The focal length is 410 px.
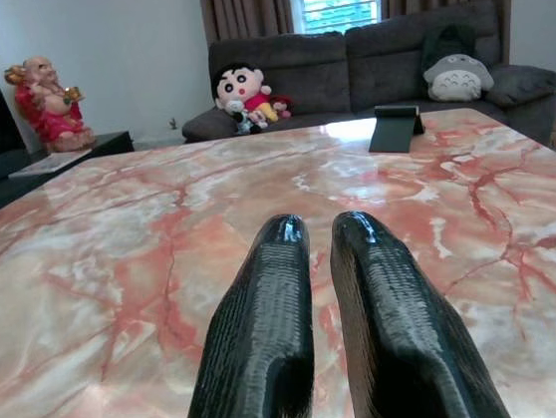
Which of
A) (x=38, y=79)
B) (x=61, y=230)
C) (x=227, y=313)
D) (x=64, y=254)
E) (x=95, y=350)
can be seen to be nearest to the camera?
(x=227, y=313)

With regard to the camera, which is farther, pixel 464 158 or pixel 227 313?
pixel 464 158

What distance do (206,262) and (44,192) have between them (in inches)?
19.74

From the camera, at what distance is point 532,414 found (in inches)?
8.33

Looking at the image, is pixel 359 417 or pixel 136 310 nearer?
pixel 359 417

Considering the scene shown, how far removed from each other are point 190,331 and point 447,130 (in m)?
0.57

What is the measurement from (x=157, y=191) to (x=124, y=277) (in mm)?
254

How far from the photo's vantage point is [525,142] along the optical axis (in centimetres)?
58.0

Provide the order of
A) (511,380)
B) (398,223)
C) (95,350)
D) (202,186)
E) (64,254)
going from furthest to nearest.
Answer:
(202,186)
(64,254)
(398,223)
(95,350)
(511,380)

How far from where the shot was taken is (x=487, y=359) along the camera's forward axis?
0.810 ft

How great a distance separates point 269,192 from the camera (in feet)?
1.83

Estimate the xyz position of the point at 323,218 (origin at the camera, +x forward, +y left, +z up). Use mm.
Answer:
(455, -51, -11)

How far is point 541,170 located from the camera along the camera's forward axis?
48.4 cm

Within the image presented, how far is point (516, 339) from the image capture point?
256 millimetres

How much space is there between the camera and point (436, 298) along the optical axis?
6.3 centimetres

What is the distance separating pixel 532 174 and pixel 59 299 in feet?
1.77

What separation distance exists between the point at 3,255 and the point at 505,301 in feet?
1.82

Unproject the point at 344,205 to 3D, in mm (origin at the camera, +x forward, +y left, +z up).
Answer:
(479, -79, 5)

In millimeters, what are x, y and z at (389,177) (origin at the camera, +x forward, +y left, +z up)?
(535, -148, 43)

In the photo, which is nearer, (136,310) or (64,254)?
(136,310)

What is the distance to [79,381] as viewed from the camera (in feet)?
0.95

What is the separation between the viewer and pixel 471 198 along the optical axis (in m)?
0.44

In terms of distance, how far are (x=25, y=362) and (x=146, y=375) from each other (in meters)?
0.11
